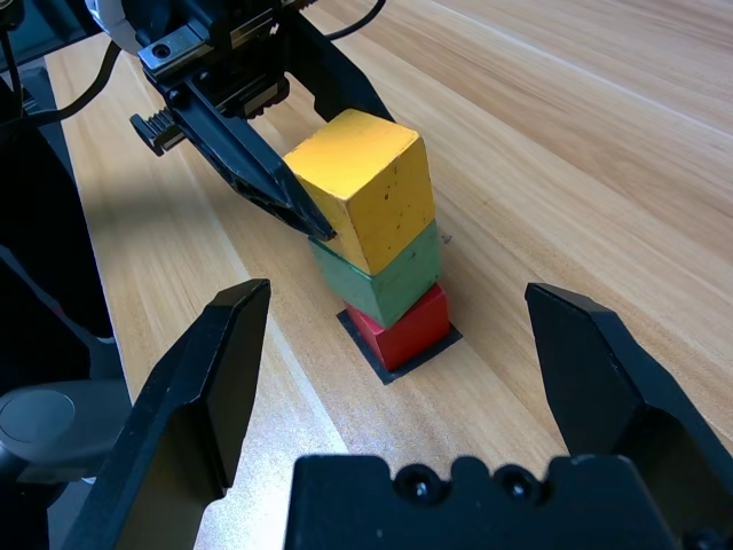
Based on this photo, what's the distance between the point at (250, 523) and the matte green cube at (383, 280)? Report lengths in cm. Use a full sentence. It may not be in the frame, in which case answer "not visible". The matte green cube at (383, 280) lies at a distance from the point at (250, 523) of about 13.4 centimeters.
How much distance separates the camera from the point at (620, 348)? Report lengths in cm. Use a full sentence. From where the picture was taken, the point at (620, 348) is about 9.1 centimeters away.
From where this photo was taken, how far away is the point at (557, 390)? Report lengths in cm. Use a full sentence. Along the camera's viewing axis, the point at (557, 390) is 11.1 centimeters out.
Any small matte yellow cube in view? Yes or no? yes
